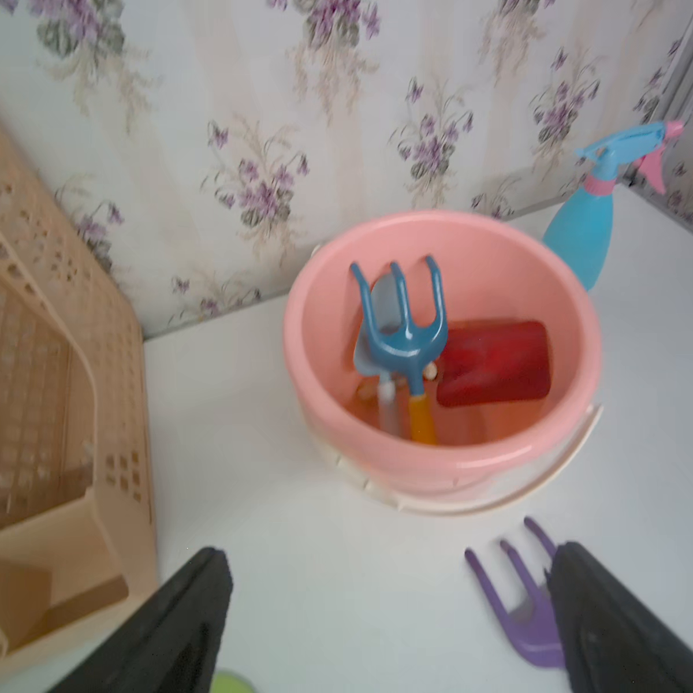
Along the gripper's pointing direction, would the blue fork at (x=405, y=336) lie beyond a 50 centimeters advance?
no
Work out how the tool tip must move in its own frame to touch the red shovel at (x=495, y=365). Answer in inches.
right: 3.3 inches, down: 2.7 inches and forward: 8.2 inches
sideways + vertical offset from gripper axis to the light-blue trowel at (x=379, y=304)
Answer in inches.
left: 0.4 inches and down: 1.4 inches
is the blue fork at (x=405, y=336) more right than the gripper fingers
yes
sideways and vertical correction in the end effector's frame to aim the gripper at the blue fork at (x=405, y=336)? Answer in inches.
right: 0.5 inches and down: 2.2 inches
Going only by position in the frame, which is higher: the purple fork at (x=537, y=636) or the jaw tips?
the jaw tips
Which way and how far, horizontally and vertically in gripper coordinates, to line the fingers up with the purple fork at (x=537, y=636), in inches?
right: 4.4 inches and down: 9.2 inches
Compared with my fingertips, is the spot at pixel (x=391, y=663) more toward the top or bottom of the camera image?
bottom
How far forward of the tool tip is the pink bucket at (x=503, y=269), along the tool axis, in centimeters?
25.1 centimeters
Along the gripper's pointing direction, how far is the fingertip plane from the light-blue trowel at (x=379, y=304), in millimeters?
248 millimeters
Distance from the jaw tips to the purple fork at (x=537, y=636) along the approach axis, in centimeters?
10.7 centimeters
